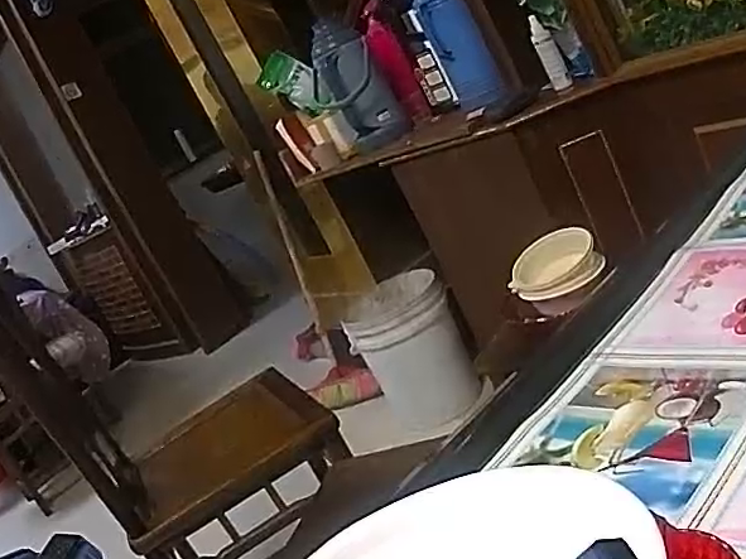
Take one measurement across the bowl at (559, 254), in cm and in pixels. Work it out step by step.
Physical size: about 15.8 cm
Opposite edges: (510, 287), (591, 233)
Size in the image = sqrt((591 - 510)^2 + (287 - 233)^2) = 97 px
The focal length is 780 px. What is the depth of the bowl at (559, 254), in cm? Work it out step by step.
Depth = focal length * physical size / size in the image = 780 * 15.8 / 97 = 127.1 cm
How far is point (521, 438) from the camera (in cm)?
46.0
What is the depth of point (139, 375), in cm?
431.6
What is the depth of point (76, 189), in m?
4.925
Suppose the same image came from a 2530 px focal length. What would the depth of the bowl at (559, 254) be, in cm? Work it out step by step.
Depth = focal length * physical size / size in the image = 2530 * 15.8 / 97 = 412.1 cm
